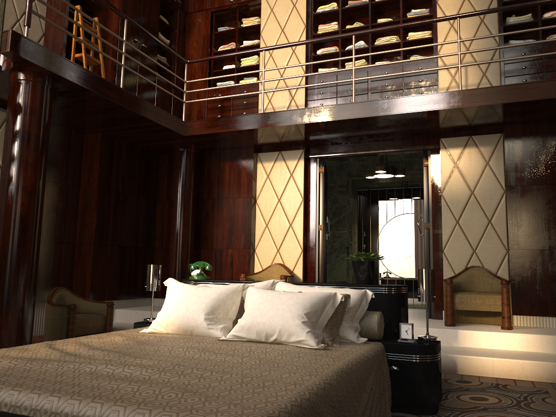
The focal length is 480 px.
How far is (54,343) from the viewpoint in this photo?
2.22 meters

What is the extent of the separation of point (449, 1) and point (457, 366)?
378 cm

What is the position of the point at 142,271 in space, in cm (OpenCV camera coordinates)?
(-165, 77, 585)

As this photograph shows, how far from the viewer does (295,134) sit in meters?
5.21

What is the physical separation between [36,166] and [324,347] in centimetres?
266

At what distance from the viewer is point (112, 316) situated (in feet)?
14.7

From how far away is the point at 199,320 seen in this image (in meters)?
2.45

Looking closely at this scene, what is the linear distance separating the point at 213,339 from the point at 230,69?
462cm

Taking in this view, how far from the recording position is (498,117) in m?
4.49

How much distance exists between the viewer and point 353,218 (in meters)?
7.11

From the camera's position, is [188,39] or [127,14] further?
[188,39]

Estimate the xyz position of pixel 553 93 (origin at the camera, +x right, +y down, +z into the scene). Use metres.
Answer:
(2.29, -0.95, 4.00)

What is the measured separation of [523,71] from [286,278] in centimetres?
318

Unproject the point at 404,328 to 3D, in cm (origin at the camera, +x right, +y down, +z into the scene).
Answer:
(68, 64, 259)

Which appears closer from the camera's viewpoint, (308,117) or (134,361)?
(134,361)

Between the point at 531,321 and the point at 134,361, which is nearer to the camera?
the point at 134,361

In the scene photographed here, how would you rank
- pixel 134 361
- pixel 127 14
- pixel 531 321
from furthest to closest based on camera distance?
pixel 127 14 > pixel 531 321 > pixel 134 361

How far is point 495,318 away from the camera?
4479 mm

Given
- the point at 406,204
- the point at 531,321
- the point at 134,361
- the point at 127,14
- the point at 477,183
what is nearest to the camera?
the point at 134,361

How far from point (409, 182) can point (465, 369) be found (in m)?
3.79

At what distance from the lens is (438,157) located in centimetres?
513

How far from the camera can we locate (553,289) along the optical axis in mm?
4384

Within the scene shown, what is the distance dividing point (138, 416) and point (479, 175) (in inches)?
174
